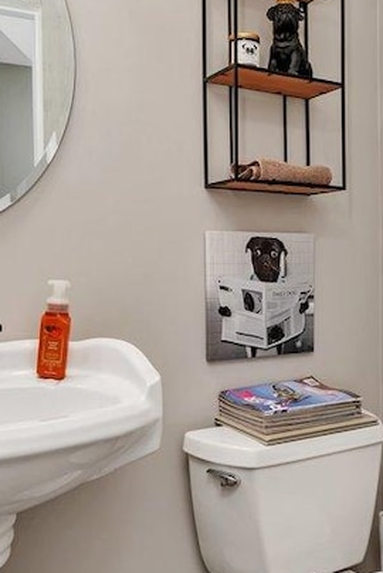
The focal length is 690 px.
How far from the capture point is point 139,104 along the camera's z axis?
61.6 inches

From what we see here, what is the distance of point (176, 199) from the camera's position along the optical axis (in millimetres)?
1620

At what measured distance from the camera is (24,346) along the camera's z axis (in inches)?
56.0

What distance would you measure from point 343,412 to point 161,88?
862mm

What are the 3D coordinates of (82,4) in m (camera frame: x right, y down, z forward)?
(-0.24, -0.62, 1.49)

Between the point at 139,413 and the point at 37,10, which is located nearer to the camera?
the point at 139,413

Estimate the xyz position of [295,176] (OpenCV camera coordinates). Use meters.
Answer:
(0.24, -0.26, 1.57)

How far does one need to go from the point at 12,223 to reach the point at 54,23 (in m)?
0.44

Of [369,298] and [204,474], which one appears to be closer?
[204,474]

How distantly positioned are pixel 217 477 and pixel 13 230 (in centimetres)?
70

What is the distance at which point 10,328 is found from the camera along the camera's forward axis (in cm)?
145

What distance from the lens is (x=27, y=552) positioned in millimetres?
1496

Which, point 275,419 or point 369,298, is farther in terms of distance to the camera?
point 369,298

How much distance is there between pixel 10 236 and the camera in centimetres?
145

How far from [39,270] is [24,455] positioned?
1.93 ft

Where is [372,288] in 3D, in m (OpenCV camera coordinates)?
(0.51, 0.00, 1.93)

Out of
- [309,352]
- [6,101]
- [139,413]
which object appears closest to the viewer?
[139,413]

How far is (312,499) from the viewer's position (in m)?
1.56

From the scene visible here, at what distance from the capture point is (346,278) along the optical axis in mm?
1884

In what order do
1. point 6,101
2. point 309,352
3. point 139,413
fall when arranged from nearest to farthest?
point 139,413, point 6,101, point 309,352

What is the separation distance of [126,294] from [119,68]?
20.0 inches

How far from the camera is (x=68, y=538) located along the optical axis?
5.05 feet

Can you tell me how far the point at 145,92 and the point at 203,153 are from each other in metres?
0.20
